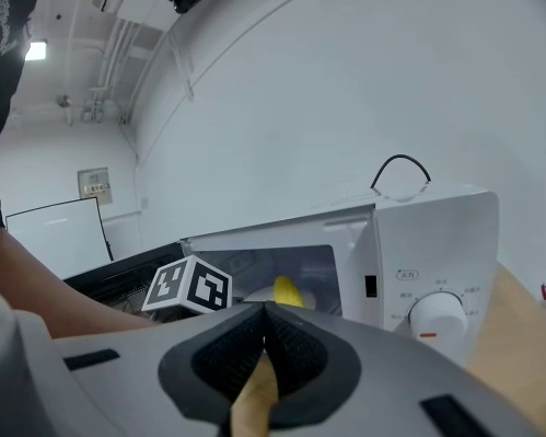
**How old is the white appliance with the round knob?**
Can't tell from the photo.

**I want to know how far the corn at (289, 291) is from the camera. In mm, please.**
324

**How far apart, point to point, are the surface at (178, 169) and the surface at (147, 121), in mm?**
1100

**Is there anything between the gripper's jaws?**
Something tan shows there, but whether it's gripped is unclear.

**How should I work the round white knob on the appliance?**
Grip its sides and turn gently.

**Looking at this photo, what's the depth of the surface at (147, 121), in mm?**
1533

